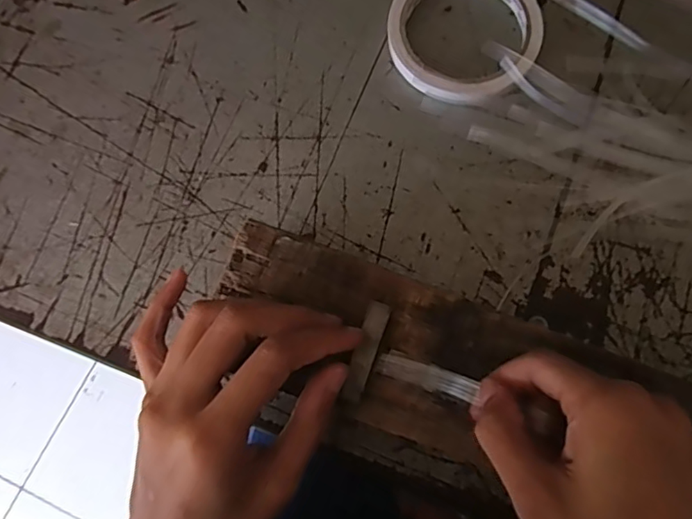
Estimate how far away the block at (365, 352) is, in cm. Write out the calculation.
Endpoints: (382, 303), (348, 402)
Actual size: about 4.7 cm
Size in the image = sqrt((382 - 348)^2 + (402 - 303)^2) = 105 px
Focal length: about 550 px
Depth = focal length * actual size / size in the image = 550 * 4.7 / 105 = 24.6 cm
